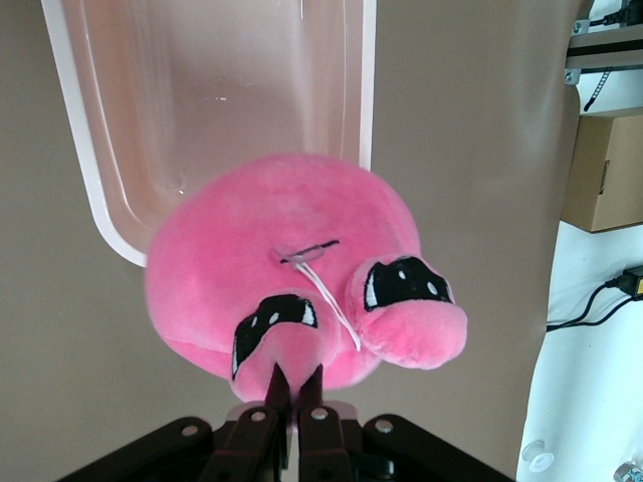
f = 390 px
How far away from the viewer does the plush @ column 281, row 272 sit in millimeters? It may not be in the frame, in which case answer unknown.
192 millimeters
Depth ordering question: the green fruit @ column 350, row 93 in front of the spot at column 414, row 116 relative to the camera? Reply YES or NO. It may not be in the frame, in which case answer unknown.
unknown
